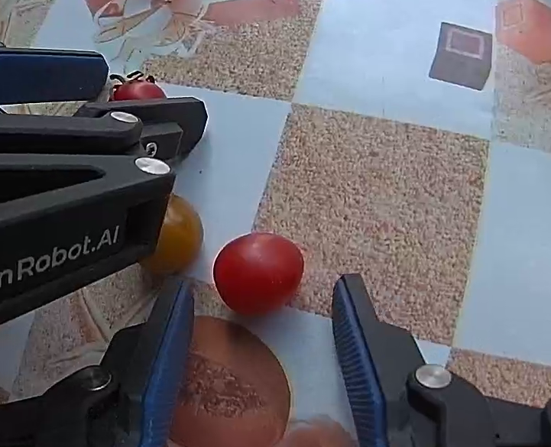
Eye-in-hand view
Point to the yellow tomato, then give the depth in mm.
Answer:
(178, 232), 129mm
